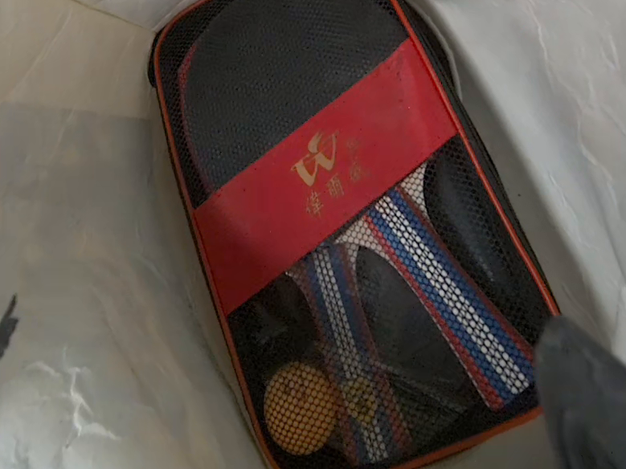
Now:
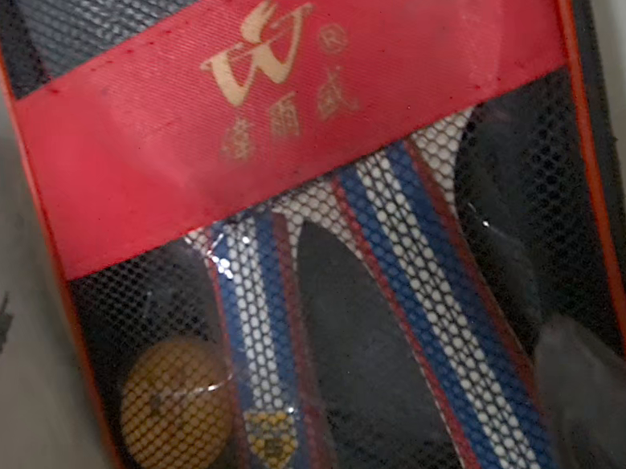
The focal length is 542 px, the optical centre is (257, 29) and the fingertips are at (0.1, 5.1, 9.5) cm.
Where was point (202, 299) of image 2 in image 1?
[306, 311]
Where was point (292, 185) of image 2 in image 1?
[345, 222]
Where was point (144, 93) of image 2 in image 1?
[263, 188]
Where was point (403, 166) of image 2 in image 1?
[398, 198]
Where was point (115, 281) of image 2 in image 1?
[255, 307]
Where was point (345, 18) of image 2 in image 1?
[355, 133]
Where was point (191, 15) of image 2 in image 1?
[282, 145]
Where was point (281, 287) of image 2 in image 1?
[350, 289]
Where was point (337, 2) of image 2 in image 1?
[350, 127]
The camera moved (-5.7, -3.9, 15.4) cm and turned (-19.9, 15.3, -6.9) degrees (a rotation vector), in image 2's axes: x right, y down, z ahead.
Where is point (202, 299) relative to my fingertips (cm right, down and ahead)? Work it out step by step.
Same point in image 1: (306, 311)
Lens distortion: small
With the camera's turn undone = (306, 311) rotated by (19.9, -15.3, 6.9) degrees = (141, 99)
Disparity in y = 99 - 299 = -200 px
Pixels from centre = 99 - 29 = 70 px
Depth = (focal length * move down - pixels from centre * move ahead) / disparity = (542 * (-3.9) - 70 * 15.4) / (-200) = (-2113.8 - 1078) / (-200) = -3191.8 / (-200) = 16.0 cm
Right of the camera ~ -1.6 cm
Down from the camera ~ 7.4 cm
Offset = (right, down, depth) - fingertips = (-1.6, 7.4, 16.0) - (0.1, 5.1, 9.5) = (-1.7, 2.3, 6.5) cm
If I closed now, would that point be between the fingertips? no
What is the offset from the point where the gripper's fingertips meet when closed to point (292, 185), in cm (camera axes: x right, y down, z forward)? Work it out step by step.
Same point in image 1: (345, 222)
Lens distortion: small, but non-square pixels can throw off triangulation
Depth ~ 15.1 cm
Right of the camera ~ 1.0 cm
Down from the camera ~ 4.1 cm
Offset = (right, down, depth) - fingertips = (1.0, 4.1, 15.1) - (0.1, 5.1, 9.5) = (0.9, -1.0, 5.6) cm
If I closed now, would that point be between the fingertips? no
